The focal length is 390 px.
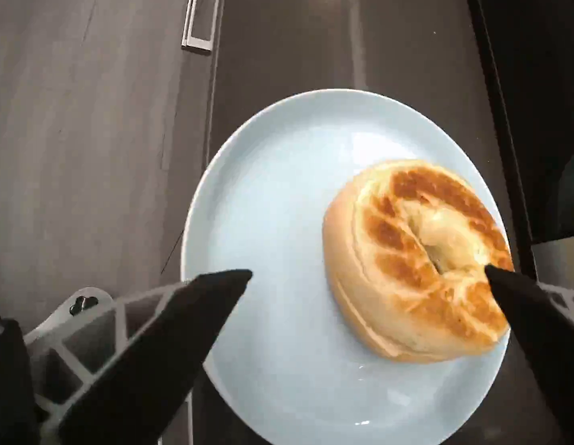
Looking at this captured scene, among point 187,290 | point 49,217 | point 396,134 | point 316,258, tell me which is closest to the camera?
point 187,290

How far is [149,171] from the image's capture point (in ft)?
3.420

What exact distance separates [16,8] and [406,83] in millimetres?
1259

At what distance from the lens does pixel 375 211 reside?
0.168 metres

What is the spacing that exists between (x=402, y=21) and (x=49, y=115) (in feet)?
3.345

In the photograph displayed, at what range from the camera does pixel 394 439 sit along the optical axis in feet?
0.579

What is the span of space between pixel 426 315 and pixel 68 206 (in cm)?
99.9

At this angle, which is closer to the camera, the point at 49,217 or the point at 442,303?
the point at 442,303

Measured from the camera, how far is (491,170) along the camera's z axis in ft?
0.826

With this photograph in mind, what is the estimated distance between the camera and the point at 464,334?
0.549 feet

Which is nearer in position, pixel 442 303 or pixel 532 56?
pixel 442 303

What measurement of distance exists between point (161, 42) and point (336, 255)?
116.4 cm

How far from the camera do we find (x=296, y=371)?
17.8cm

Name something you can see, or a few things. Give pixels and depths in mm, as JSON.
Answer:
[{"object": "pale blue plate", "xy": [281, 229], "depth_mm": 193}]

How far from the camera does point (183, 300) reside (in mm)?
96

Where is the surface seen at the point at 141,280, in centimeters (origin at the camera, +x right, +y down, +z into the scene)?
(-34.7, 13.9, 97.8)

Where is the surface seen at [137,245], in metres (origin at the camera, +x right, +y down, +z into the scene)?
(-0.365, 0.057, 0.994)

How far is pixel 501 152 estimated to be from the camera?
257 mm
